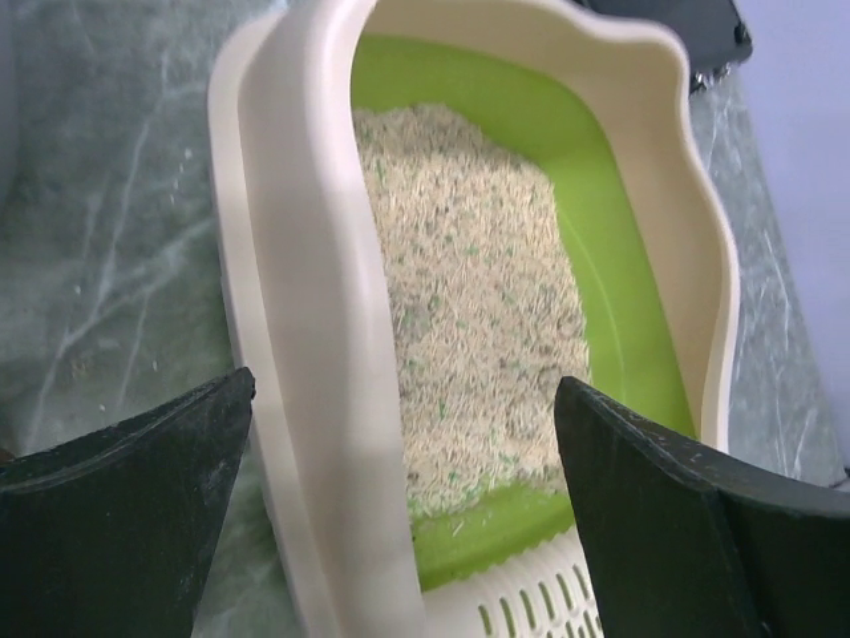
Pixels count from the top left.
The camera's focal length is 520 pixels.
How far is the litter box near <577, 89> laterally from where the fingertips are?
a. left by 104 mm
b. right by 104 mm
b
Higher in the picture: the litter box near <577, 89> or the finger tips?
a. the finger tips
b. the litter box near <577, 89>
b
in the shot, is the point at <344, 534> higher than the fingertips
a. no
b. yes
a
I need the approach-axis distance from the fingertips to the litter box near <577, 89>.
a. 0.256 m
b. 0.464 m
a
